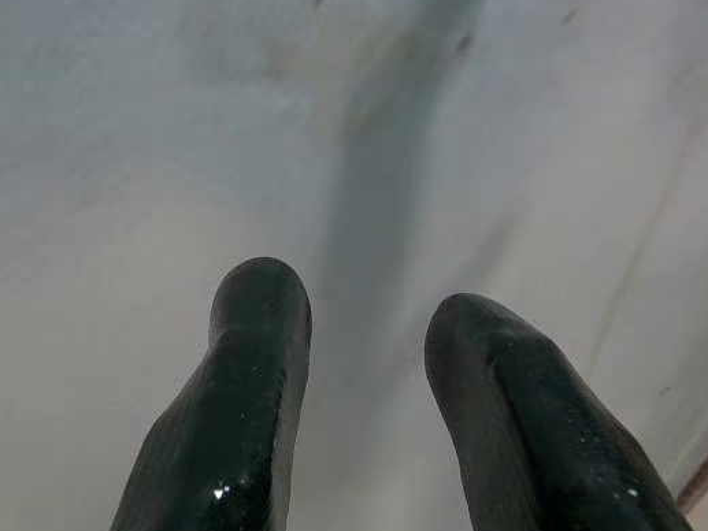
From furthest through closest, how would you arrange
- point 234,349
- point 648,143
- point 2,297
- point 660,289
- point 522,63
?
point 660,289 > point 648,143 > point 522,63 > point 2,297 > point 234,349

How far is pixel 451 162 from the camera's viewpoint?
0.786 feet

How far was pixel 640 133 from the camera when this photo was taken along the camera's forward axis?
0.923 feet

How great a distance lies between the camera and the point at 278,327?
3.04 inches

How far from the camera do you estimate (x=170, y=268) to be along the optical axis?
0.21 m

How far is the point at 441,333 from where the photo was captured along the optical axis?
0.10 m

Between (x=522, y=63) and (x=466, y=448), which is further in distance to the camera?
(x=522, y=63)

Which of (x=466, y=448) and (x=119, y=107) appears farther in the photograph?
(x=119, y=107)

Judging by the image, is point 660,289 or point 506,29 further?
point 660,289

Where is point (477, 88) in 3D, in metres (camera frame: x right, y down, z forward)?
(0.048, -0.070, 0.223)

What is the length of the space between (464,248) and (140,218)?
0.15m

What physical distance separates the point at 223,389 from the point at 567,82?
22.6cm

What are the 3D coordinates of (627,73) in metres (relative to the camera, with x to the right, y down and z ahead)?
(0.122, -0.085, 0.253)

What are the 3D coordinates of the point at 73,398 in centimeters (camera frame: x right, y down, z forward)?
(-11.5, 5.5, 22.3)

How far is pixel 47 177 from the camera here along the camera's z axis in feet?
0.56

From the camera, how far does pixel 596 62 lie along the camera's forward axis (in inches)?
9.49

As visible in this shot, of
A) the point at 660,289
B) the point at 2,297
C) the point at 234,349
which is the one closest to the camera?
the point at 234,349

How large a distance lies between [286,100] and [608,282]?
25.3 cm

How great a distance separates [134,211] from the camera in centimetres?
19.0

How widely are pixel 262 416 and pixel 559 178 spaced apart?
0.25 meters

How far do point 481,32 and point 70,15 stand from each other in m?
0.14

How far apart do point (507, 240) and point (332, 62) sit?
5.50 inches

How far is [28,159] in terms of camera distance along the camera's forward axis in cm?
16.5
